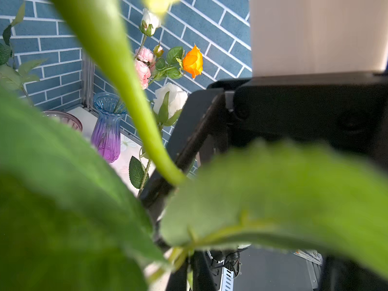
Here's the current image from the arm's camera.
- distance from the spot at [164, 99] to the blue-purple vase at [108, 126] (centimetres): 34.5
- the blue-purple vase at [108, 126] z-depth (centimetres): 50.9
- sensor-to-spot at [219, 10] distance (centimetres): 50.6
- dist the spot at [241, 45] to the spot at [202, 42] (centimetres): 12.2
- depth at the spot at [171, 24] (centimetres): 55.7
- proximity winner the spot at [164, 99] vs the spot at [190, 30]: spot at [164, 99]
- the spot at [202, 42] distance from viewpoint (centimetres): 55.5
